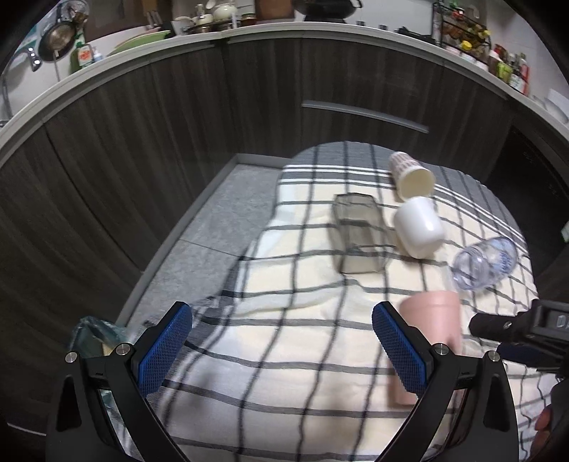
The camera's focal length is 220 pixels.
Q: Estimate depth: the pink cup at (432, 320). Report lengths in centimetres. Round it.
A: Approximately 15 cm.
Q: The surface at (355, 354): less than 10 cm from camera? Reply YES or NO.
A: NO
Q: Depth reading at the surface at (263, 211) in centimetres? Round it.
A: Depth: 102 cm.
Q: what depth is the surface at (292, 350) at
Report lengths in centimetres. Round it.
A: Estimated at 21 cm.
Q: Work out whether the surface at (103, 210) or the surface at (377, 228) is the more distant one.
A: Farther: the surface at (103, 210)
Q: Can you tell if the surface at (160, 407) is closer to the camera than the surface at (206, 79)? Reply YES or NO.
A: YES
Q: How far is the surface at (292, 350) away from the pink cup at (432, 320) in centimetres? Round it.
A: I'd say 14 cm.
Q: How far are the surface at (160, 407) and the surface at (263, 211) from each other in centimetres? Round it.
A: Approximately 94 cm.
